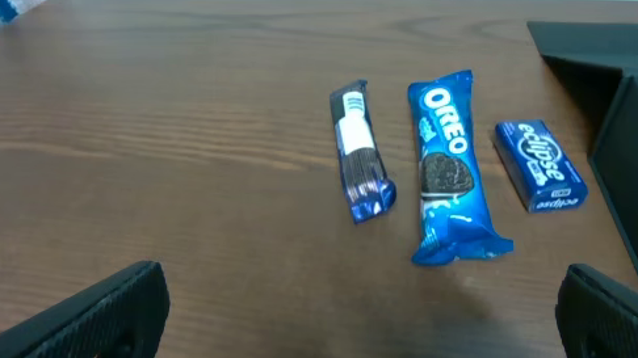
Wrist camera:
Does the small blue Eclipse box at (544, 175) sit on the left-hand side of the gripper in this picture? Reply YES or NO.
NO
From the fingertips, how far forward (along the gripper axis) is the small blue Eclipse box? (Unit: m) Answer in a sentence.
That'd be 0.180 m.
